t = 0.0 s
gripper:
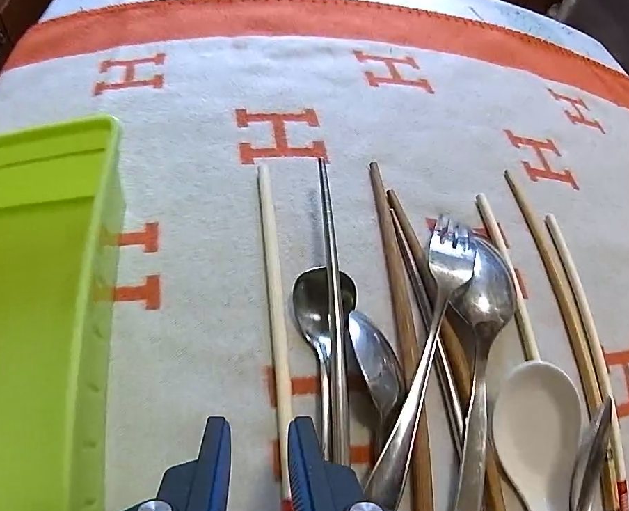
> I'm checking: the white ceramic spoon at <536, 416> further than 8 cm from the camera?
yes
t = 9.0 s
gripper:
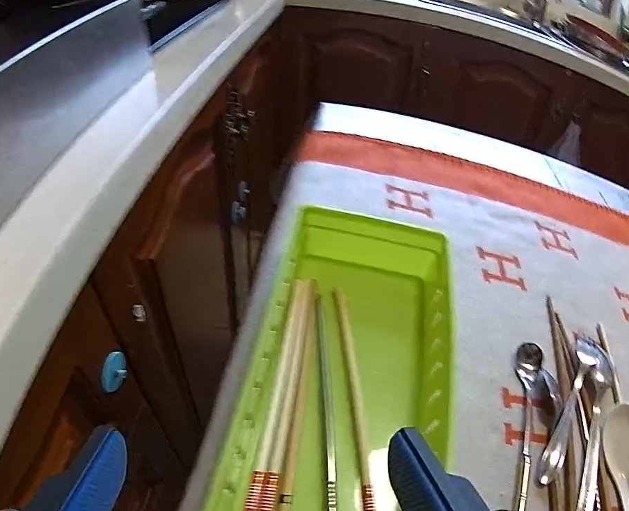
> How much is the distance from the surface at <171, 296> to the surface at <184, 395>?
18.1 cm
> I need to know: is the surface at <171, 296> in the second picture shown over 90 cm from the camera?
no
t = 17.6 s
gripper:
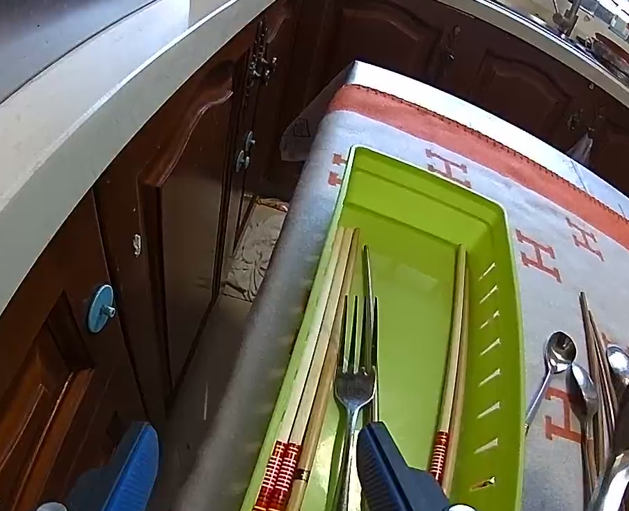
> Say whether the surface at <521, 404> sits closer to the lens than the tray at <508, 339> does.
yes
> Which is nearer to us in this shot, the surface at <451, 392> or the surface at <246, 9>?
the surface at <451, 392>
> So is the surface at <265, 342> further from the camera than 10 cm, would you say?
yes
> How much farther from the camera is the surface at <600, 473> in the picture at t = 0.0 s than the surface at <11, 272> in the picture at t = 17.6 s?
2.3 cm
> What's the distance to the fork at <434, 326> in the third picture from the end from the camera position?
17.2 cm
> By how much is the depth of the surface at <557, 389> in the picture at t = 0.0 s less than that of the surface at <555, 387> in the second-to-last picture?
13.1 cm
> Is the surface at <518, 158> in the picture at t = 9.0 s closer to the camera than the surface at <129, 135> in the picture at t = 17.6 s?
no
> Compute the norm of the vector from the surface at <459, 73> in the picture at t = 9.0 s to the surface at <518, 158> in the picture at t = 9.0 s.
47.2 cm
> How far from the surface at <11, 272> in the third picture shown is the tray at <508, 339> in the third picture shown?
24.2 cm
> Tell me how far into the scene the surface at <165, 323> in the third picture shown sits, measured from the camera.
50.7 cm
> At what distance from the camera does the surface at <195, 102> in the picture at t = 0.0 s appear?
23.6 cm
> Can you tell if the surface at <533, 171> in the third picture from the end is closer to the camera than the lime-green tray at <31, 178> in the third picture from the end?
no
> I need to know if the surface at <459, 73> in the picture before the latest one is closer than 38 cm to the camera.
no
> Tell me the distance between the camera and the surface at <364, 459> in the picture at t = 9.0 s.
23.2 cm
